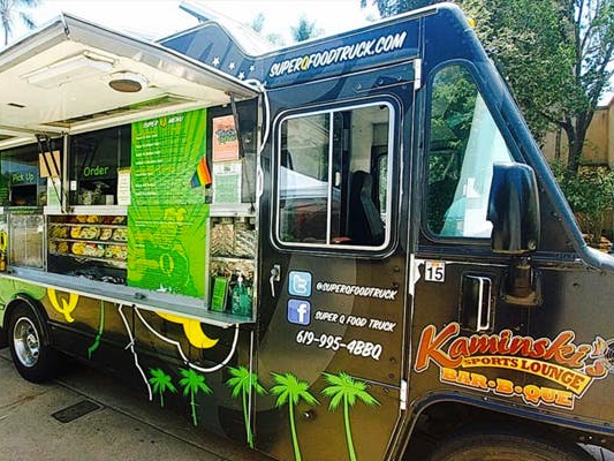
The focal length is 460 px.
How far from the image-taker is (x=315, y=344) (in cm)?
252

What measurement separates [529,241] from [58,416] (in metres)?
3.91

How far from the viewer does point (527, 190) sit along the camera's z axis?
5.70 ft

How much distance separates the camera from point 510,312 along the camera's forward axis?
1955mm

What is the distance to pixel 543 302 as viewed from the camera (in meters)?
1.90

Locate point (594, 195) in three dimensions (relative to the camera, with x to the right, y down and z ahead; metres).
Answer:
(8.05, -0.98, 13.09)

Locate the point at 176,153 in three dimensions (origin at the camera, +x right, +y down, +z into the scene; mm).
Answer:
(-959, -564, 3344)

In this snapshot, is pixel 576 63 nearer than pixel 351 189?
No

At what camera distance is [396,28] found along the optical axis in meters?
2.30

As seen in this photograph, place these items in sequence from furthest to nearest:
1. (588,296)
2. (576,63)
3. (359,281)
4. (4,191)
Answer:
(576,63)
(4,191)
(359,281)
(588,296)

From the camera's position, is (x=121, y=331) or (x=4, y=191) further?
(x=4, y=191)

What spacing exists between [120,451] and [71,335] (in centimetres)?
128

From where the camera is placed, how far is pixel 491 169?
6.78 feet

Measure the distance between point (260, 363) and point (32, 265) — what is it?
3.42 m

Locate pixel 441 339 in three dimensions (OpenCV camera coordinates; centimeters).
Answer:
(61, 49, 210)

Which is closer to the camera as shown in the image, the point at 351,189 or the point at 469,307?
the point at 469,307

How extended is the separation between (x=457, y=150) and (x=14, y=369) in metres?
5.14

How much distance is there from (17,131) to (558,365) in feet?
15.9

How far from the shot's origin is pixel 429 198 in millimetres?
2164

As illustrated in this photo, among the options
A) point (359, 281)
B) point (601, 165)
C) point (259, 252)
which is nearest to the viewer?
point (359, 281)

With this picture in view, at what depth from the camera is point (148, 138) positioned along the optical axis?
11.8 ft

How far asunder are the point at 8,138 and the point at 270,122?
3750mm

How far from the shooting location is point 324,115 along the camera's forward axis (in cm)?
252
